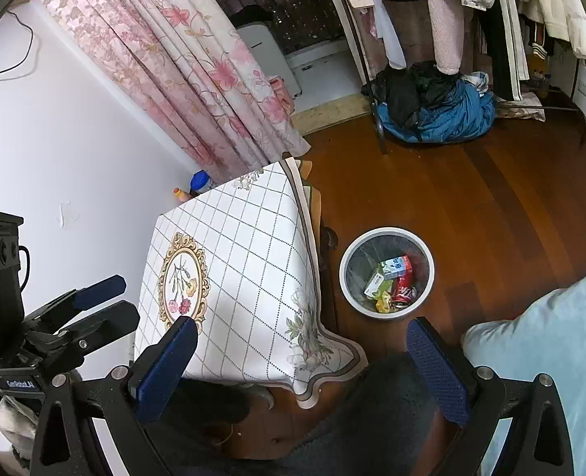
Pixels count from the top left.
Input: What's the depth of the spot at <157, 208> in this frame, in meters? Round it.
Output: That's 1.20m.
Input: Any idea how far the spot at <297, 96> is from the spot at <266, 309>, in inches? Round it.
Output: It comes to 69in.
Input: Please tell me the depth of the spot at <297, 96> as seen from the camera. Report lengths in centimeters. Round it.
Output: The camera is 173cm from the spot at <297, 96>.
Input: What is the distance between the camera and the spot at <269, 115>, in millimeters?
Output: Roughly 1138mm.
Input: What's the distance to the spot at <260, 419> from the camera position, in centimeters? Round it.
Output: It's 76cm away.
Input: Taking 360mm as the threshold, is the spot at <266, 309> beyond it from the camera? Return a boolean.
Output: True
